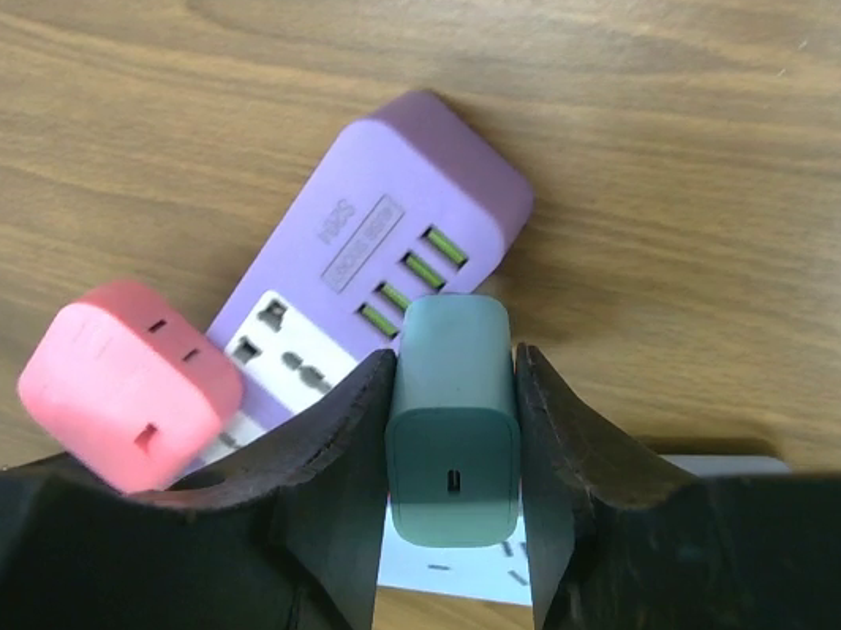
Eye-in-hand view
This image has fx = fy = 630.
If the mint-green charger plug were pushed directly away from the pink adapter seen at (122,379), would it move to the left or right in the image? right
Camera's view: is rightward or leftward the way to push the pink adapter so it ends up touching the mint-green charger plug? rightward
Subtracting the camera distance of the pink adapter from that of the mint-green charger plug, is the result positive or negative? negative
